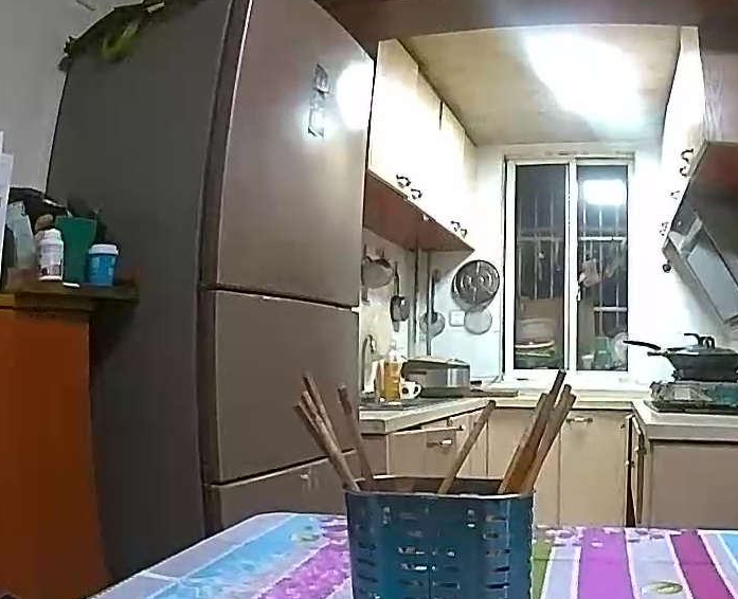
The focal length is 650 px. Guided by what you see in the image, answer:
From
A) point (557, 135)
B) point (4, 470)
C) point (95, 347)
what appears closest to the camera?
point (4, 470)

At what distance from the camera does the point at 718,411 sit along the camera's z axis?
2.123 metres

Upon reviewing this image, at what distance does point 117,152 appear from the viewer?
4.478 ft

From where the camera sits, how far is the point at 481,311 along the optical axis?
3865 millimetres

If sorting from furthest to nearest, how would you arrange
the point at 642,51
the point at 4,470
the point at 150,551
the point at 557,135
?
the point at 557,135, the point at 642,51, the point at 150,551, the point at 4,470

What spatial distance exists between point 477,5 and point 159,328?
4.447 feet

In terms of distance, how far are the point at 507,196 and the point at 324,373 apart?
274.8 centimetres

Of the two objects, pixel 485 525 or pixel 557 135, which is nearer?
pixel 485 525

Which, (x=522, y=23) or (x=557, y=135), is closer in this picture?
(x=522, y=23)

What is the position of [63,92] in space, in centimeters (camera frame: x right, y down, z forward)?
(-82.3, -57.5, 152.1)

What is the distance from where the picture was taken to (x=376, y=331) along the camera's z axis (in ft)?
11.104

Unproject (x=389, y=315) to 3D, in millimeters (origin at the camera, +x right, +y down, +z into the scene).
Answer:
(110, 90, 3573)

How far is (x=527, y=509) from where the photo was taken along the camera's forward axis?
46.3cm

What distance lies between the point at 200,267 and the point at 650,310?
121.07 inches

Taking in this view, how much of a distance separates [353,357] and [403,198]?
4.234 feet

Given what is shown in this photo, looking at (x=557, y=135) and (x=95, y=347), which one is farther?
(x=557, y=135)

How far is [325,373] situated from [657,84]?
91.25 inches

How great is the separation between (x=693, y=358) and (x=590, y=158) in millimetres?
1902

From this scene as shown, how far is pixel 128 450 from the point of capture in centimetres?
124.1

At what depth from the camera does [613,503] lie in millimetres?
3052

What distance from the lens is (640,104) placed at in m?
3.097

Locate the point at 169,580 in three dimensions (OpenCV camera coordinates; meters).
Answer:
(-0.248, 0.306, 0.687)

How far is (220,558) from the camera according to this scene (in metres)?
0.774
